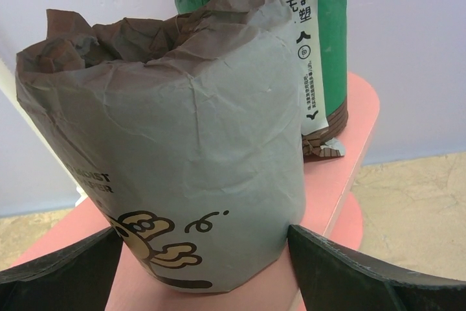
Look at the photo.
Cropping slivers off the image's lower edge, which object is lost sooner, the grey roll seen at (175, 149) or the green-wrapped roll seen at (325, 58)?
the grey roll

Would the green-wrapped roll seen at (325, 58) need a longer hook than the grey roll seen at (175, 149) to pull it in to the camera?
yes

If the image's left-right axis were reversed, which side of the grey roll seen at (175, 149) would the green-wrapped roll seen at (325, 58) be on: left or right?
left

Which way, right or left in the image, would the grey roll seen at (175, 149) be shoved if the green-wrapped roll seen at (325, 58) were pushed straight into it?
left

If the photo is cropped starting at the upper edge, would the green-wrapped roll seen at (325, 58) be removed before the grey roll seen at (175, 149)?
yes

